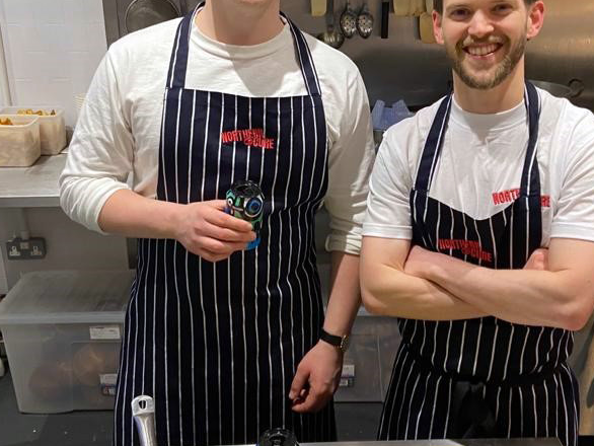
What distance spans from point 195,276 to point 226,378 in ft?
0.79

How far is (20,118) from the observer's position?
2826mm

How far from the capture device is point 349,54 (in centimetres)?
296

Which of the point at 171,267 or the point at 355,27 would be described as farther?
the point at 355,27

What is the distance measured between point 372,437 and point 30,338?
1330 millimetres

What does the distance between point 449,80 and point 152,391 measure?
1.92m

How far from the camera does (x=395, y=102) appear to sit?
2.90 meters

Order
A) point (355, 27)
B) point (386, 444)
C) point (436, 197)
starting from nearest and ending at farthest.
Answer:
point (386, 444)
point (436, 197)
point (355, 27)

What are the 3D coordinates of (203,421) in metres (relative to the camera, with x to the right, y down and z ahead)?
(-0.20, 0.43, 1.64)

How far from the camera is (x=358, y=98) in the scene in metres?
1.56

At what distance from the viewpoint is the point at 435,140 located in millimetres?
1404

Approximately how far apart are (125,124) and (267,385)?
2.06 feet

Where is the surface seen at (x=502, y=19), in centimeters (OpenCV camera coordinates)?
(34, -34, 124)

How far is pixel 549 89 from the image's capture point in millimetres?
2707

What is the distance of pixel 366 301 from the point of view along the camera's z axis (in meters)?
1.43

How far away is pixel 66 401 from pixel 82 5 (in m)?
1.54

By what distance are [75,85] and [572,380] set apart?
2.25 meters

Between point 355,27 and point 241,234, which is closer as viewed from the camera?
point 241,234

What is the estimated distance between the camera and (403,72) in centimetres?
298

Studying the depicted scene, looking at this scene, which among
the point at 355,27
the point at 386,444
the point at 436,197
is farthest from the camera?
the point at 355,27

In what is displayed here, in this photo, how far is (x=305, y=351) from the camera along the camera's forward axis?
165cm

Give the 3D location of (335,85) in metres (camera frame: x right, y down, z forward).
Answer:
(0.08, -0.28, 1.53)

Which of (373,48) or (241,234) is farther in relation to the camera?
(373,48)
